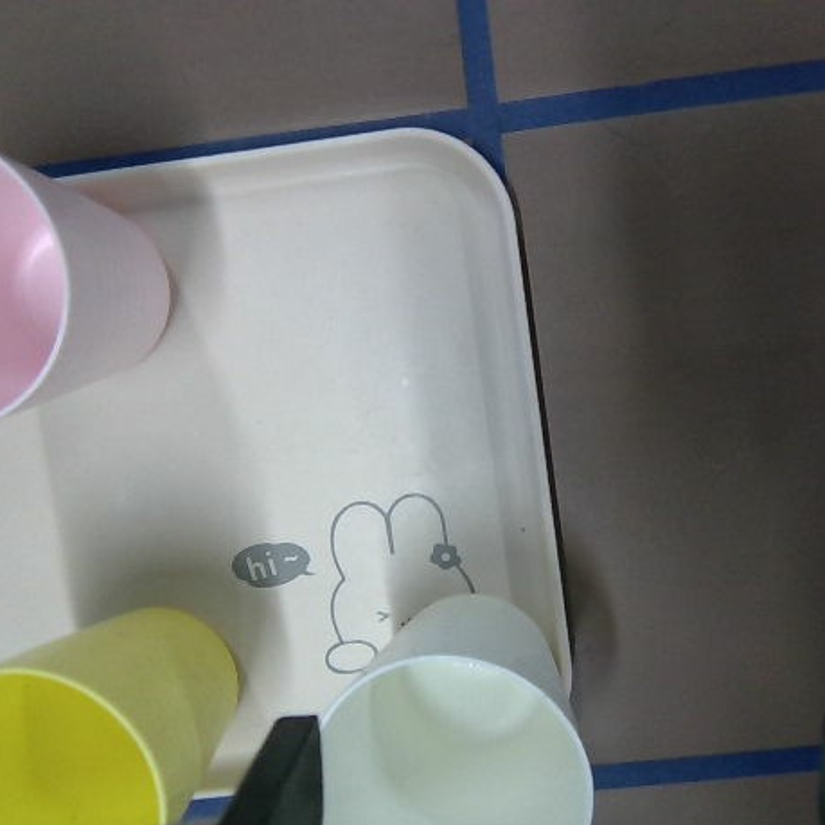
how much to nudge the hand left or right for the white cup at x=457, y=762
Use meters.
0.034 m left

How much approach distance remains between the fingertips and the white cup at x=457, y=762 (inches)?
4.9 in

